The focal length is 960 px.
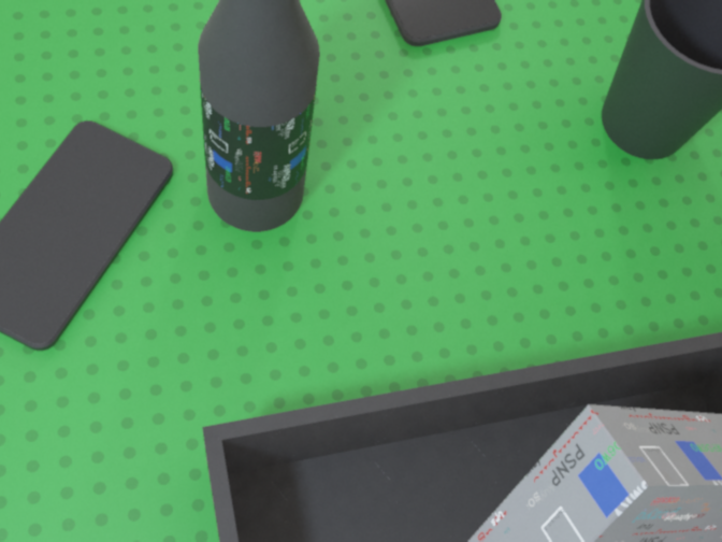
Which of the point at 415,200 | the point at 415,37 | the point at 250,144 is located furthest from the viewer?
the point at 415,37

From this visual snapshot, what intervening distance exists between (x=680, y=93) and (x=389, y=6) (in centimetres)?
21.3

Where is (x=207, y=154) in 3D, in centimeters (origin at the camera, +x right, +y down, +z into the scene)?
(-8.5, -6.5, 53.6)

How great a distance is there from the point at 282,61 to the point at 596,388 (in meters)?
0.246

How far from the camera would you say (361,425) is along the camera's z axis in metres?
0.487

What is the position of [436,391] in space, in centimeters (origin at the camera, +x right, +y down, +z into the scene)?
(3.8, 6.0, 47.6)

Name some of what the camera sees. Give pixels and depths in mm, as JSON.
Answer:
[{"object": "cup", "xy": [679, 87], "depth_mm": 559}, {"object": "phone", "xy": [60, 236], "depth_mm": 562}]

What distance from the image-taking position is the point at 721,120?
663 millimetres

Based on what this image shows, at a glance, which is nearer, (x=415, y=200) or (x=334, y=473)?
(x=334, y=473)

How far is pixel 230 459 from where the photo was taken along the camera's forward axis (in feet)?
1.614

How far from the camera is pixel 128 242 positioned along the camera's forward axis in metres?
0.574

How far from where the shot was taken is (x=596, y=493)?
0.372m

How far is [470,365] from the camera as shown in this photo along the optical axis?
0.565 metres

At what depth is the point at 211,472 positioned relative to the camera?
0.447m

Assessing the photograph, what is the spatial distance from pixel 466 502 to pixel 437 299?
4.84 inches

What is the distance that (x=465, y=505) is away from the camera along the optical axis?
0.526m

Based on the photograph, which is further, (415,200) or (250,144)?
(415,200)

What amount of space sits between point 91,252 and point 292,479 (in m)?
0.176
